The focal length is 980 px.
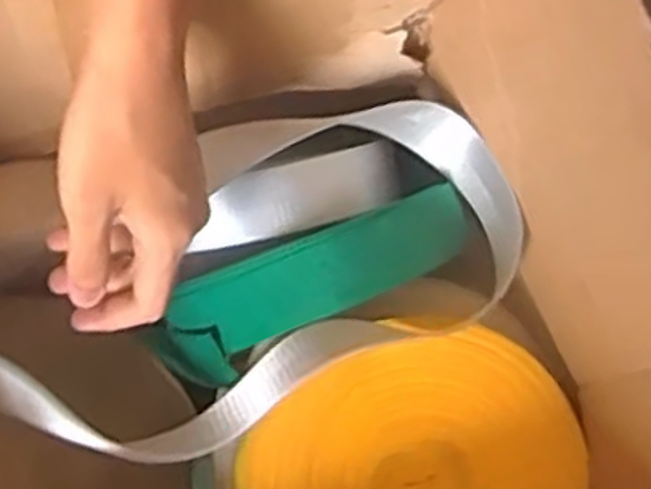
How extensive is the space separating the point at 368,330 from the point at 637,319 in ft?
0.44

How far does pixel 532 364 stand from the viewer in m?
0.56

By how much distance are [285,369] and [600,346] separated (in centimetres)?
16.1

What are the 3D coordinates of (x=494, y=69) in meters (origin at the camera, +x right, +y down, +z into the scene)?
(0.085, -0.089, 0.525)

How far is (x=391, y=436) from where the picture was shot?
0.53 metres

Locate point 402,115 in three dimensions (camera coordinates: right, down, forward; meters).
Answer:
(0.041, -0.072, 0.564)

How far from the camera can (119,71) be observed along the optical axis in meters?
0.38

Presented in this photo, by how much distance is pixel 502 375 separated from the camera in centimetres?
54.6

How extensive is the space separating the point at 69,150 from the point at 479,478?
11.03 inches

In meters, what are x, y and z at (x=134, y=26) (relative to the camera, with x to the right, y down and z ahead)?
(-0.075, -0.084, 0.377)

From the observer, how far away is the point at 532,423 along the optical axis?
0.54m

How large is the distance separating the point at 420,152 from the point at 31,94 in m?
0.23

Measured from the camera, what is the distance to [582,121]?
1.542ft

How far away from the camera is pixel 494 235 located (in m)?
0.57

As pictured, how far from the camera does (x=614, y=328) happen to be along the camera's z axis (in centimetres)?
49.7

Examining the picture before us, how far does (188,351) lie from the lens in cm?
55.9

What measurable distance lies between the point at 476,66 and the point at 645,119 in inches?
5.05
